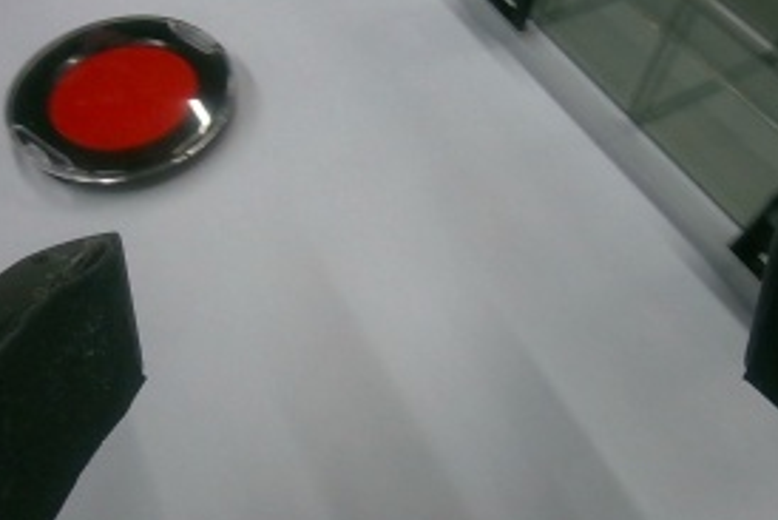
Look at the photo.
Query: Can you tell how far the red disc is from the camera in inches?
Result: approx. 6.7 inches
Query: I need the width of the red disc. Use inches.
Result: approx. 1.5 inches
